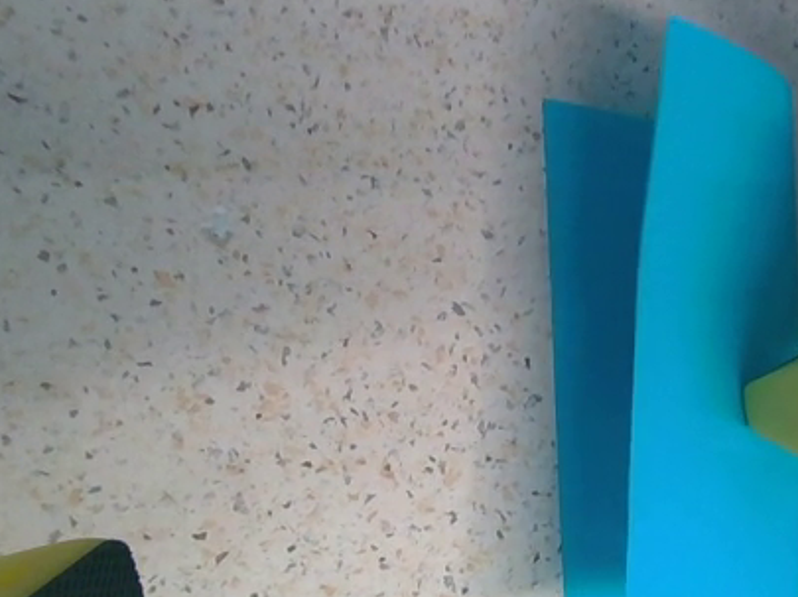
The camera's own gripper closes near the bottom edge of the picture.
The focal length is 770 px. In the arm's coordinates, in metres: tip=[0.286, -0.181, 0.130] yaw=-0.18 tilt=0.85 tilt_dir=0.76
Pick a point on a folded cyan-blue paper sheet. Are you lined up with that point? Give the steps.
Folded cyan-blue paper sheet: at (710, 377)
Where the gripper would land, going straight down: (241, 503)
Error right in the picture ~ 0.125 m
Error up in the picture ~ 0.035 m
Picture right, in the arm's axes = (cos(yaw), sin(yaw)) = (cos(-0.18), sin(-0.18)) = (0.984, -0.179)
Picture up, in the arm's axes = (-sin(yaw), cos(yaw)) = (0.179, 0.984)
Move = error right * picture right + error up * picture up = 0.125 * (0.984, -0.179) + 0.035 * (0.179, 0.984) = (0.129, 0.012) m
Goal = tip + move = (0.286, -0.181) + (0.129, 0.012) = (0.415, -0.169) m
Distance to move = sqrt(0.129**2 + 0.012**2) = 0.130 m
Lined up (within 0.02 m)? 0.130 >= 0.02, so no
